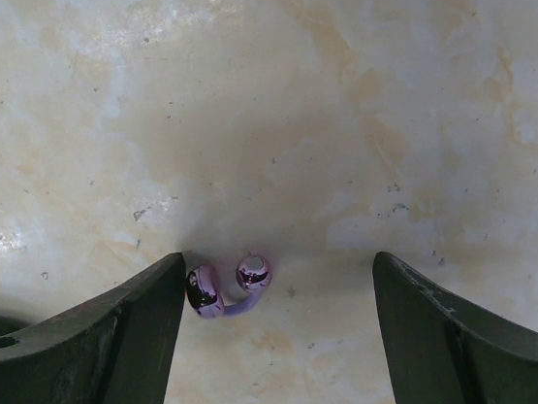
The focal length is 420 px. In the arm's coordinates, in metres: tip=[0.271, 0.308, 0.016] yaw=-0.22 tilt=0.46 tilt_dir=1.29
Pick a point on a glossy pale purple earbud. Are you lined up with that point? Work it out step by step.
Glossy pale purple earbud: at (253, 275)
Where the gripper would land: (277, 254)
Gap right in the image: about -0.009 m
Gap up in the image: about -0.005 m
Image right, in the arm's axes = (cos(yaw), sin(yaw)) = (cos(-0.22), sin(-0.22)) = (0.976, -0.218)
Image up, in the arm's axes = (-sin(yaw), cos(yaw)) = (0.218, 0.976)
Move = gap right * image right + gap up * image up = -0.009 * (0.976, -0.218) + (-0.005) * (0.218, 0.976) = (-0.010, -0.003) m
New position = tip + move = (0.271, 0.308) + (-0.010, -0.003) = (0.261, 0.305) m
Distance to move = sqrt((-0.010)^2 + (-0.003)^2) = 0.010 m
Lined up (within 0.02 m)? 0.010 < 0.02, so yes
